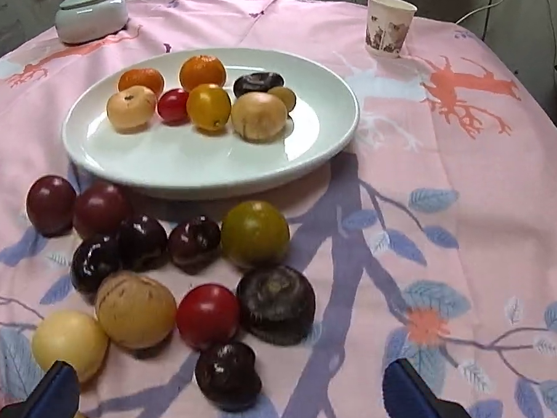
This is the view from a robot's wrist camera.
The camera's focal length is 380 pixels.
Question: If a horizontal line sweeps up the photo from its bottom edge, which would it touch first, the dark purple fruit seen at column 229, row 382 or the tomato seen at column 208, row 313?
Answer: The dark purple fruit.

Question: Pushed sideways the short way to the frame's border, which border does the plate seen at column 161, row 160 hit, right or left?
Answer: Left.

